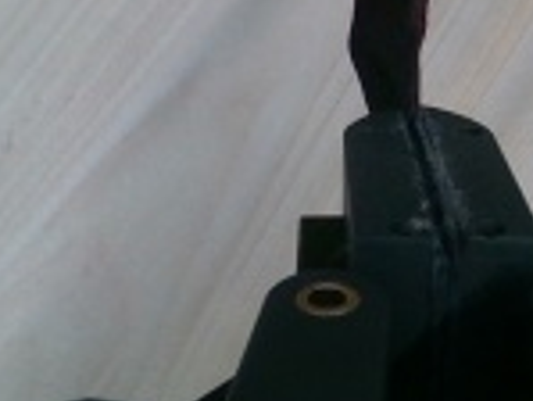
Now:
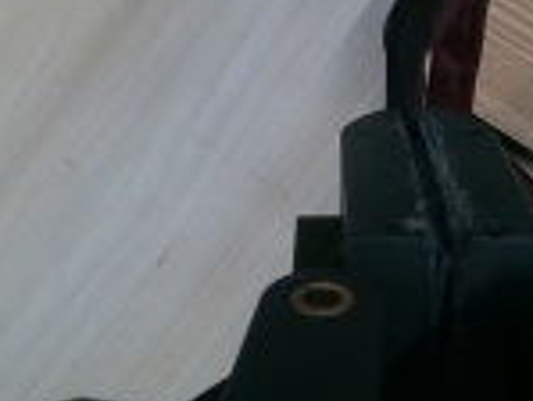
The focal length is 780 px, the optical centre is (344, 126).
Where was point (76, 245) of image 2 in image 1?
out of view
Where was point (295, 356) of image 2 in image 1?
on the gripper
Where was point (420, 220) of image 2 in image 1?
on the gripper
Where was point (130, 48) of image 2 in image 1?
out of view
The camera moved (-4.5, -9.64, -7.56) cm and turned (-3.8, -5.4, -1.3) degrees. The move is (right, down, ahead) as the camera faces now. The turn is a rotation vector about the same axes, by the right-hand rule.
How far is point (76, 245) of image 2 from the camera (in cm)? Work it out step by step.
Same point in image 1: out of view, so can't triangulate
Depth ≈ 29.8 cm
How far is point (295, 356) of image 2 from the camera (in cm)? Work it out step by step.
Same point in image 1: it moves with the camera, so can't triangulate
Depth ≈ 6.6 cm
